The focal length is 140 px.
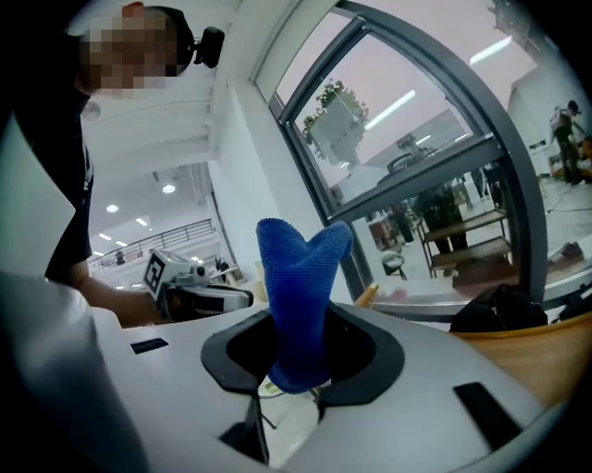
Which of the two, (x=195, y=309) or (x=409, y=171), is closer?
(x=195, y=309)

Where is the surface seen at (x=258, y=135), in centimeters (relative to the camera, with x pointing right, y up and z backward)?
(-28.6, 66.2, -77.5)

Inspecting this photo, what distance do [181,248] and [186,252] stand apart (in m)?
0.32

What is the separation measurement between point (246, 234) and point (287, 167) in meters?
0.84

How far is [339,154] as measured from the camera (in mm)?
695

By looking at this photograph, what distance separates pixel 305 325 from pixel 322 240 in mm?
51

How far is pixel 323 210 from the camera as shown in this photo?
0.84 m

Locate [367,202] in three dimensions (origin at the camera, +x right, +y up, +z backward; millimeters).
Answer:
(312, 159, -620)

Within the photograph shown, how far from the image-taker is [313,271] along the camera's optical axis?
0.07 metres

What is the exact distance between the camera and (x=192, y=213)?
566.4 centimetres

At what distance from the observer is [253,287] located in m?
1.48

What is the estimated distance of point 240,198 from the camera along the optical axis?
1203mm

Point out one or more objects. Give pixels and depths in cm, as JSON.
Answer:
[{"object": "blue cloth", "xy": [299, 276], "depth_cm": 7.1}]

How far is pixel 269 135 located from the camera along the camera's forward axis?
0.82m

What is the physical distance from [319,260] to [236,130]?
1310 millimetres

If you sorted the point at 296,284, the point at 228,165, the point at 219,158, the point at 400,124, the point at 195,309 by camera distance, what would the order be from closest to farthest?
1. the point at 296,284
2. the point at 195,309
3. the point at 400,124
4. the point at 228,165
5. the point at 219,158

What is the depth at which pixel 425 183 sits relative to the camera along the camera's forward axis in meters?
0.41

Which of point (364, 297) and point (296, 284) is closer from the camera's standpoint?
point (296, 284)
